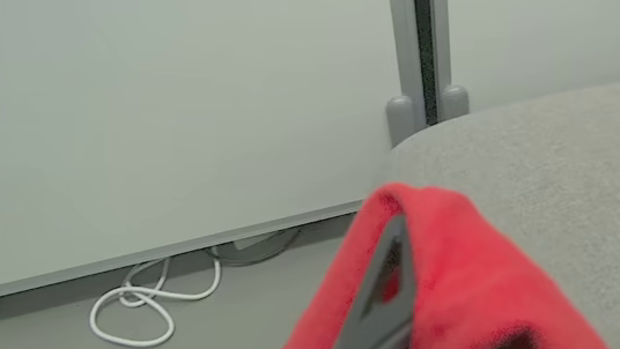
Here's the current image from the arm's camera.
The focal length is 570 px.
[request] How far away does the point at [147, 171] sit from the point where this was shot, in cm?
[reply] About 81.3 cm from the camera.
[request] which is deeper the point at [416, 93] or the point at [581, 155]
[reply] The point at [416, 93] is more distant.
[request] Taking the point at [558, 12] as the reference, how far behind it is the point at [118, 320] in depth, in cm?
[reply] Estimated 16.9 cm.
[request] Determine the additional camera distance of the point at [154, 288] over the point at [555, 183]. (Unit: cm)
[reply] The point at [154, 288] is farther by 55.5 cm.
